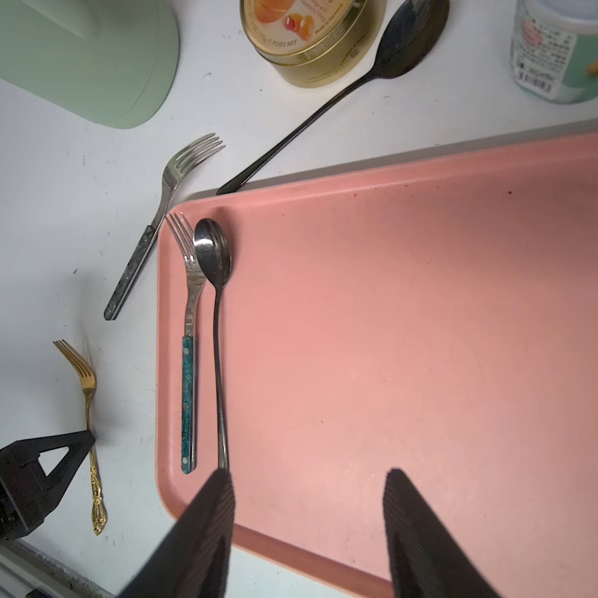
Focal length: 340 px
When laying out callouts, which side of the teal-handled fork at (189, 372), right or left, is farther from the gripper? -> left
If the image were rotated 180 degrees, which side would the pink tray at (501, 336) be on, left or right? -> left
